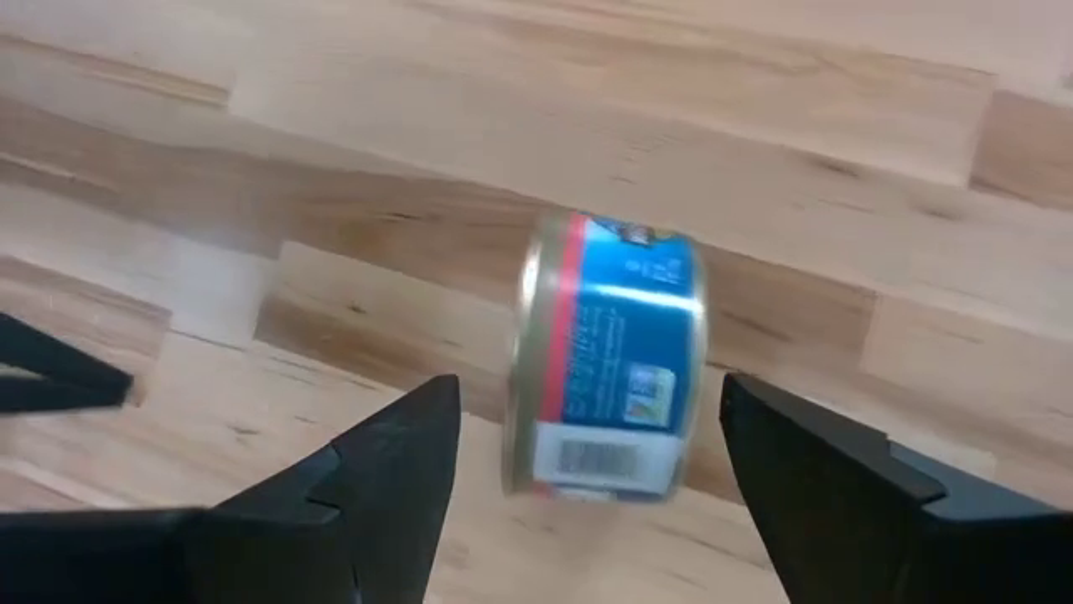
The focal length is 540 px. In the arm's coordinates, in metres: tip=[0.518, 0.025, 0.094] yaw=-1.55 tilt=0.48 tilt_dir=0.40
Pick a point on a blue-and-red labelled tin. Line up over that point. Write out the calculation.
Blue-and-red labelled tin: at (612, 309)
Spot straight below the gripper: (605, 389)
Error right in the picture ≈ 0.001 m
Error up in the picture ≈ 0.018 m
Picture right, in the arm's axes = (cos(yaw), sin(yaw)) = (cos(-1.55), sin(-1.55)) = (0.021, -1.000)
Picture up, in the arm's axes = (-sin(yaw), cos(yaw)) = (1.000, 0.021)
Move = error right × picture right + error up × picture up = 0.001 × (0.021, -1.000) + 0.018 × (1.000, 0.021) = (0.018, -0.001) m
Target = tip + move = (0.518, 0.025) + (0.018, -0.001) = (0.536, 0.024) m
Distance to move = √(0.018² + (-0.001)²) = 0.018 m
Lined up to begin with (within 0.02 m)? 0.018 < 0.02, so yes
